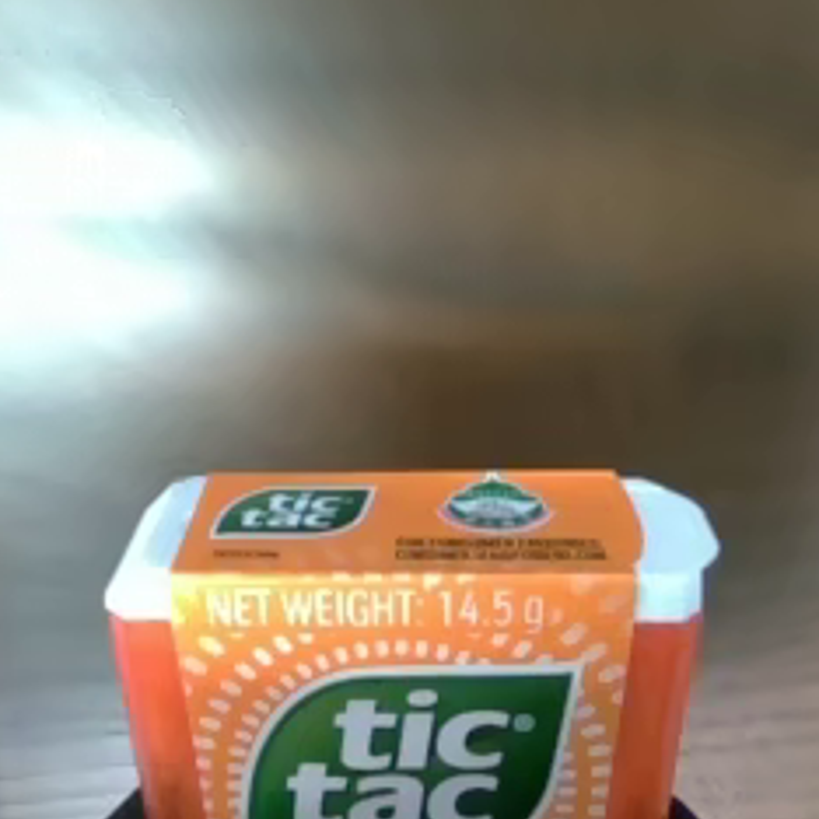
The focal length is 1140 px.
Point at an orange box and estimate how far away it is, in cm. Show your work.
Position in the image: (404, 635)
Edges: (141, 771), (673, 771)
Apparent span = 673 - 141 = 532 px
Actual span ≈ 3.5 cm
Depth = focal length · actual span / apparent span = 1140 · 3.5 / 532 = 7.5 cm
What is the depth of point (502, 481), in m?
0.082
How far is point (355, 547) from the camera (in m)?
0.073
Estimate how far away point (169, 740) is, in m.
0.074
